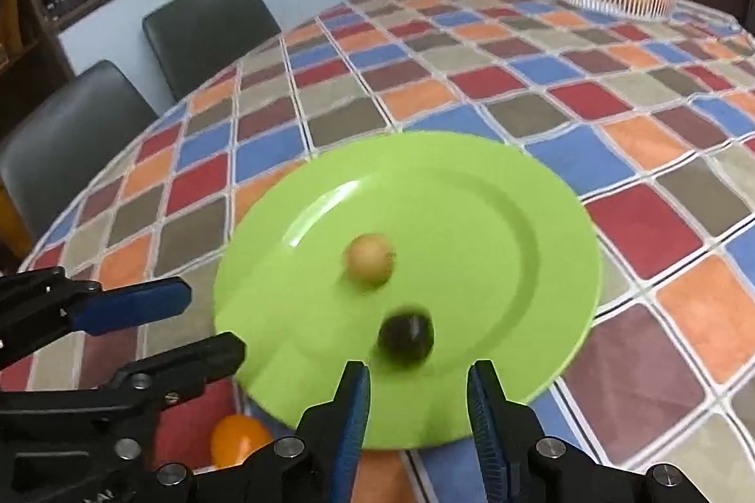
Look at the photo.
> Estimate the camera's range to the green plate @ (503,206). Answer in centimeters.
24.3cm
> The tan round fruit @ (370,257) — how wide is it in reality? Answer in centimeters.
2.7cm
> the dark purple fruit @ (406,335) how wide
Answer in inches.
1.0in
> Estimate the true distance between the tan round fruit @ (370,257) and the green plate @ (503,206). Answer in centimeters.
9.0cm
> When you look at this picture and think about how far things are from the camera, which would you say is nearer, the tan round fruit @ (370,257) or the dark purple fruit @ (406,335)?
The dark purple fruit
